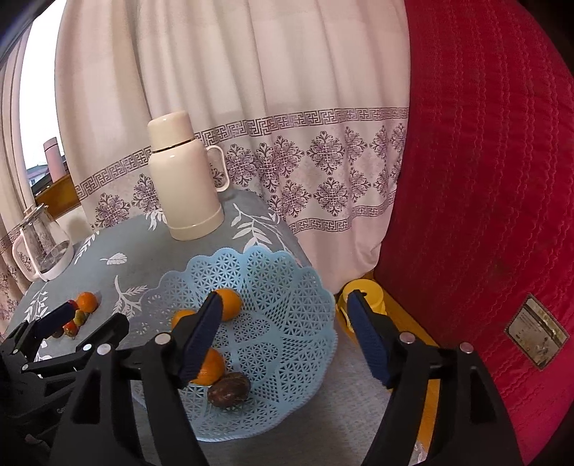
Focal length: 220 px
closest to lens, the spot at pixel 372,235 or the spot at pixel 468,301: spot at pixel 468,301
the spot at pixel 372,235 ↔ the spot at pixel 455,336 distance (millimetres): 617
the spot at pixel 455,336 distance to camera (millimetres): 661
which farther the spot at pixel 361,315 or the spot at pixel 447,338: spot at pixel 447,338
